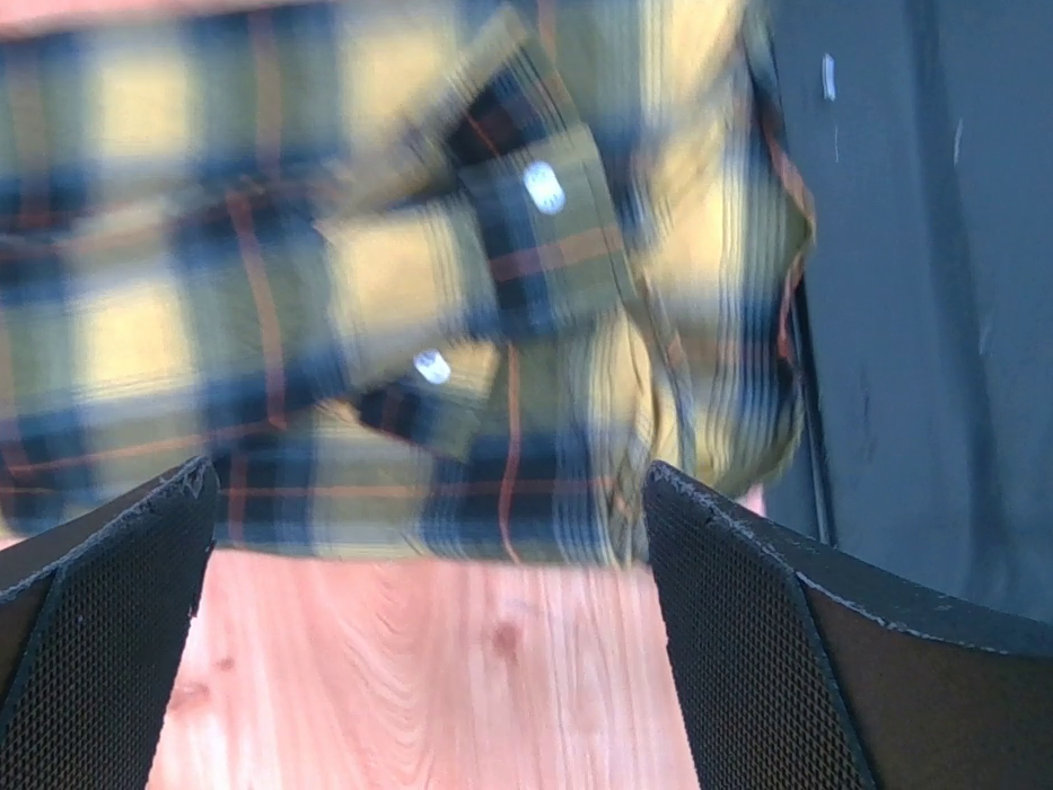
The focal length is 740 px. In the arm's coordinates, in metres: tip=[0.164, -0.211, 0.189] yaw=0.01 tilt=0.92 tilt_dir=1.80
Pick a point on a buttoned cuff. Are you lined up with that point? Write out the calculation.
Buttoned cuff: pixel (543, 190)
Spot straight below the gripper: (542, 443)
Gap right in the image ≈ 0.000 m
Gap up in the image ≈ 0.110 m
Image right, in the arm's axes = (cos(yaw), sin(yaw)) = (cos(0.01), sin(0.01)) = (1.000, 0.010)
Image up, in the arm's axes = (-sin(yaw), cos(yaw)) = (-0.010, 1.000)
Move = gap right × image right + gap up × image up = 0.000 × (1.000, 0.010) + 0.110 × (-0.010, 1.000) = (-0.001, 0.110) m
Goal = tip + move = (0.164, -0.211) + (-0.001, 0.110) = (0.163, -0.101) m
Length of the move = √((-0.001)² + 0.110²) = 0.110 m
Lined up (within 0.02 m)? 0.110 ≥ 0.02, so no
